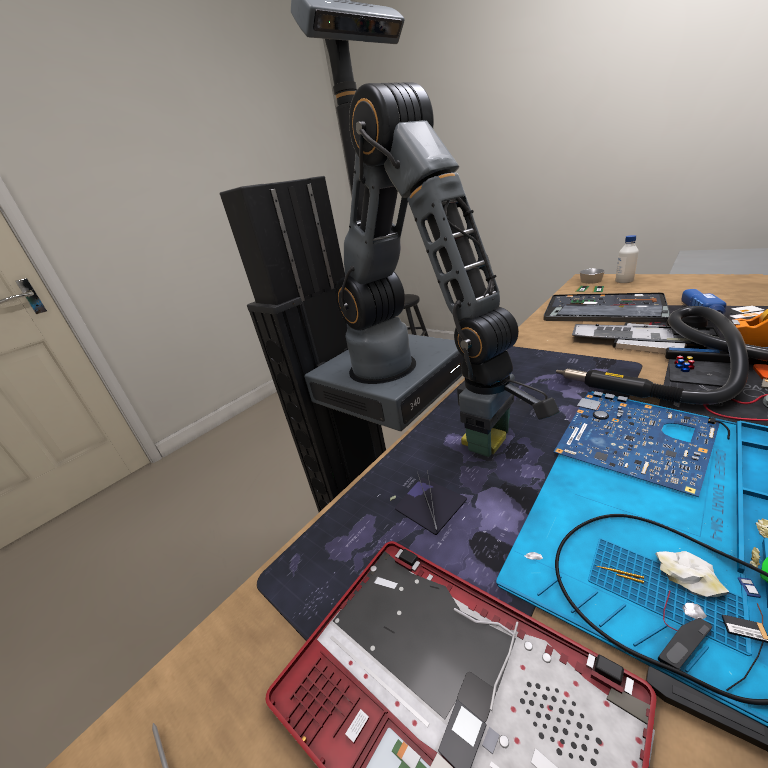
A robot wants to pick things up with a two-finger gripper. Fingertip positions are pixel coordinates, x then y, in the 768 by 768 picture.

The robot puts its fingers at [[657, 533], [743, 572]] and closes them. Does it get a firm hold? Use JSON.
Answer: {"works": false, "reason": "misses"}

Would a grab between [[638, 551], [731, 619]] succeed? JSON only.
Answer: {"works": false, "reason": "slips"}

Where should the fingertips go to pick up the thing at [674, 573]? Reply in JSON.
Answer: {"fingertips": [[643, 552], [742, 600]]}

